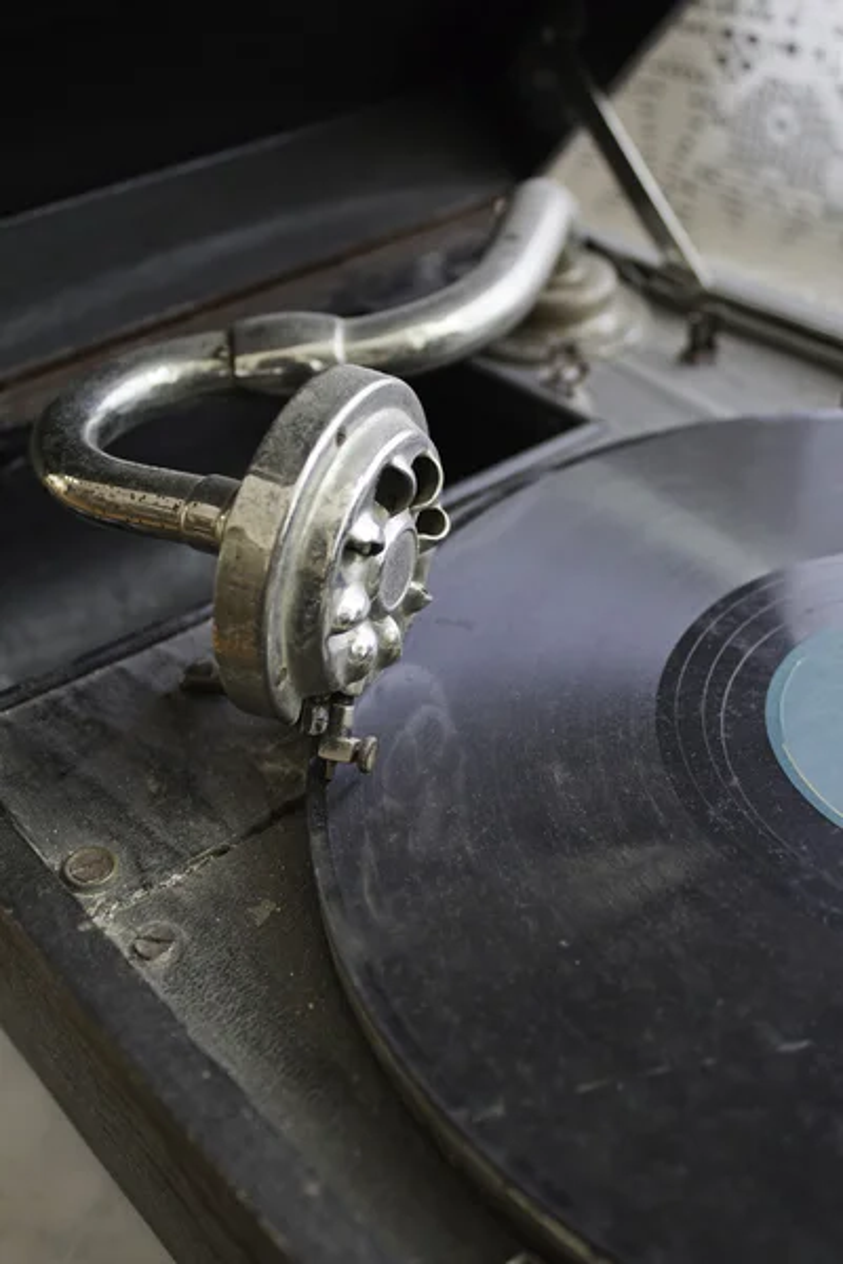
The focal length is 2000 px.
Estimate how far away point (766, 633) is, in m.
0.47
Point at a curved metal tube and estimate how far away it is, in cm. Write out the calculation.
Pixel: (281, 373)
Edges: (45, 483), (567, 234)
Size in pixels = sqrt((567 - 45)^2 + (483 - 234)^2) = 578 px
Actual size: about 14.0 cm
Distance from the camera = focal length * actual size / size in pixels = 2000 * 14.0 / 578 = 48.4 cm
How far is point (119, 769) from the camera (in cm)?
45.3
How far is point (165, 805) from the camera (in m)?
0.44
